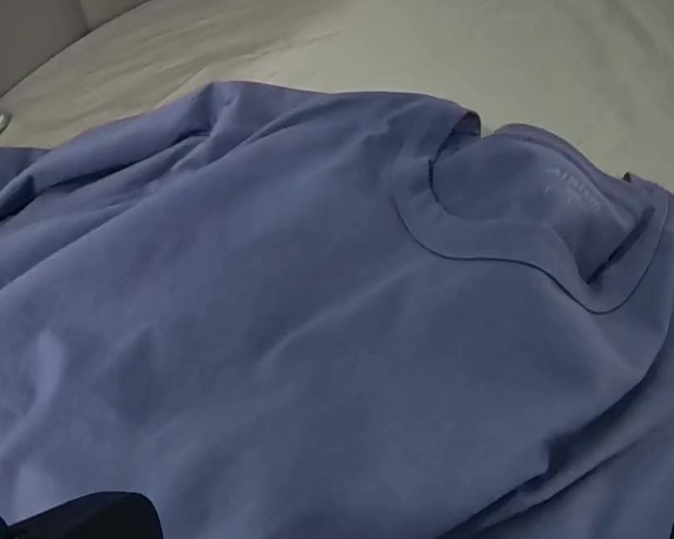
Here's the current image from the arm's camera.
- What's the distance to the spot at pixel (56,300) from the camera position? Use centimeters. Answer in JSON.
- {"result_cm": 18}
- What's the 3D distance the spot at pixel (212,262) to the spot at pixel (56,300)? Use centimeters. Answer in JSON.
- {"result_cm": 7}
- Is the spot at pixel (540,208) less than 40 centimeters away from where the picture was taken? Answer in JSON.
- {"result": true}
